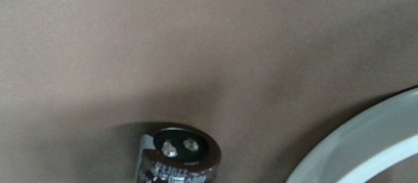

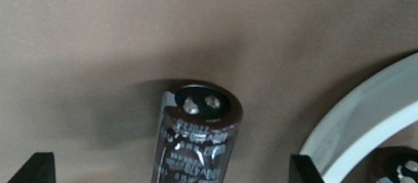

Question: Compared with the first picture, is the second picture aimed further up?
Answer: no

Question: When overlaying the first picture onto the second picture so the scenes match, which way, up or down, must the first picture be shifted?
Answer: up

